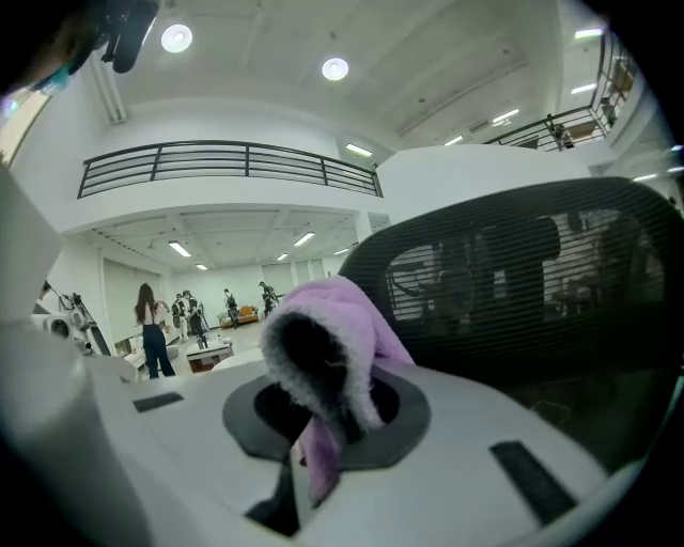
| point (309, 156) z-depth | 2749 mm. |
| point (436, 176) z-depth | 2407 mm. |
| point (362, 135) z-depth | 3585 mm. |
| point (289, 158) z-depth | 2487 mm. |
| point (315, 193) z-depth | 2550 mm. |
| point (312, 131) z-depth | 2955 mm. |
